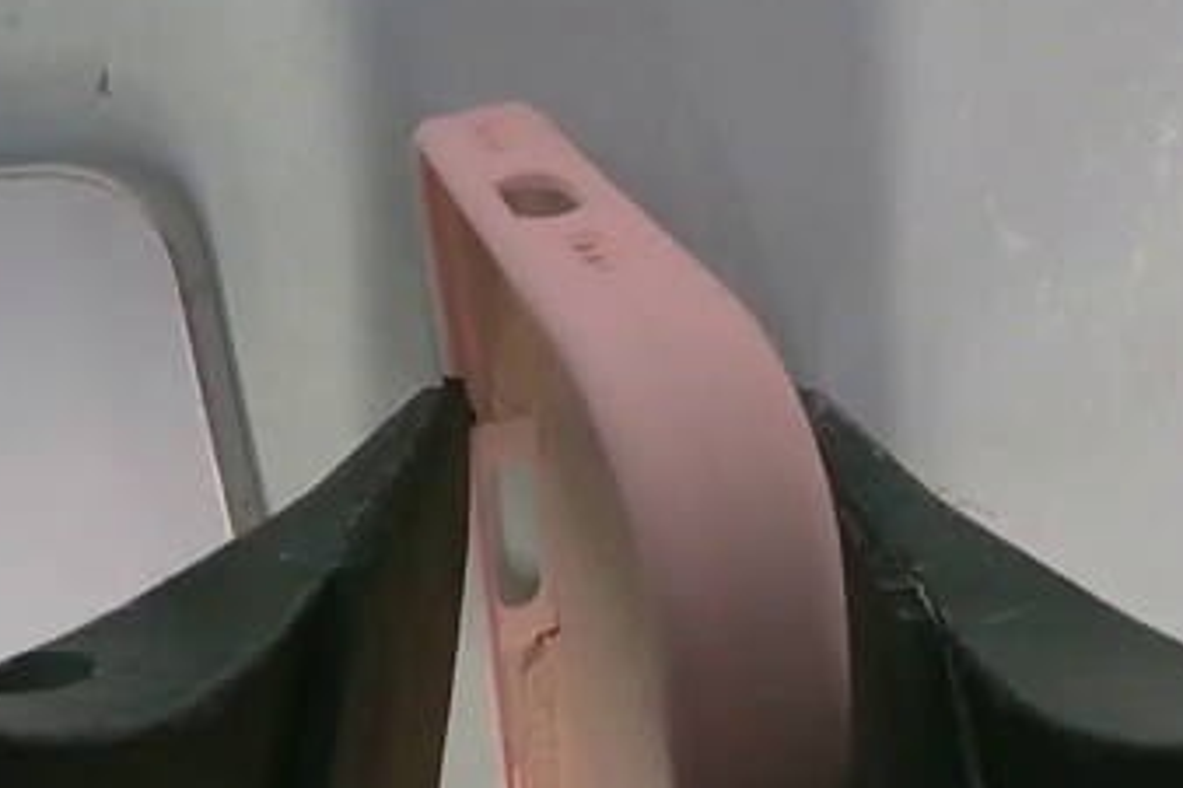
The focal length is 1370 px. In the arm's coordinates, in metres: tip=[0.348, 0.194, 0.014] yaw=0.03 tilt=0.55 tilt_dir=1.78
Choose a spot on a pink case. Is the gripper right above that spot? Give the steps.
Pink case: at (666, 625)
Going straight down, the gripper lands at: (620, 423)
Offset right in the picture: about 0.011 m
Offset up in the picture: about 0.017 m (as if seen from straight overhead; perspective puts the point's pixel below the landing spot)
Picture right, in the arm's axes = (cos(yaw), sin(yaw)) = (cos(0.03), sin(0.03)) = (1.000, 0.030)
Picture up, in the arm's axes = (-sin(yaw), cos(yaw)) = (-0.030, 1.000)
Move = offset right * picture right + offset up * picture up = 0.011 * (1.000, 0.030) + 0.017 * (-0.030, 1.000) = (0.010, 0.017) m
Target = tip + move = (0.348, 0.194) + (0.010, 0.017) = (0.358, 0.211) m
Distance to move = sqrt(0.010^2 + 0.017^2) = 0.01972 m
Lined up (within 0.02 m)? 0.01972 < 0.02, so yes
